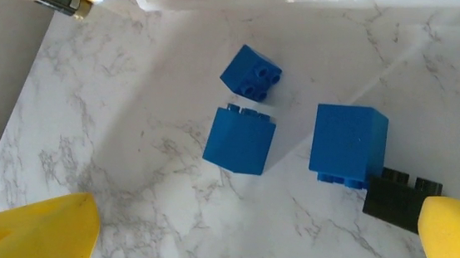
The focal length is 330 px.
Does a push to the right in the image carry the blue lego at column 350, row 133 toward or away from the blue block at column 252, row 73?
away from
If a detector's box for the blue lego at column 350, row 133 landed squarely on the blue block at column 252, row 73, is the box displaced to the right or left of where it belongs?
left
